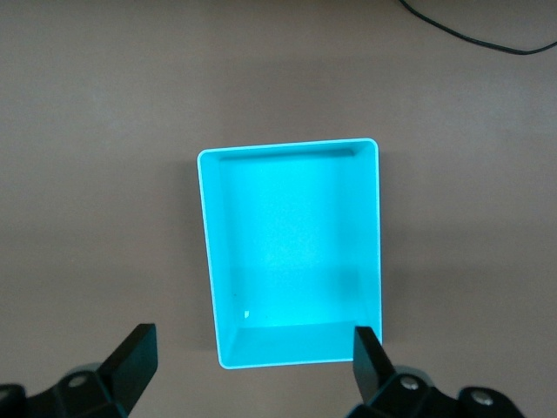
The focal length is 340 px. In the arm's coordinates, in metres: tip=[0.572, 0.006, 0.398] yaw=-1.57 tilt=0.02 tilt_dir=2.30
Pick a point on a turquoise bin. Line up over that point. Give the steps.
Turquoise bin: pixel (291, 209)
Spot straight below the gripper: (274, 215)
Error right in the picture ~ 0.027 m
Error up in the picture ~ 0.011 m
Picture right, in the arm's axes = (cos(yaw), sin(yaw)) = (cos(-1.57), sin(-1.57)) = (0.001, -1.000)
Picture up, in the arm's axes = (-sin(yaw), cos(yaw)) = (1.000, 0.001)
Move = error right * picture right + error up * picture up = 0.027 * (0.001, -1.000) + 0.011 * (1.000, 0.001) = (0.011, -0.027) m
Goal = tip + move = (0.572, 0.006) + (0.011, -0.027) = (0.583, -0.021) m
Distance to move = sqrt(0.011**2 + (-0.027)**2) = 0.029 m
Lined up to begin with (within 0.02 m)? 0.029 >= 0.02, so no
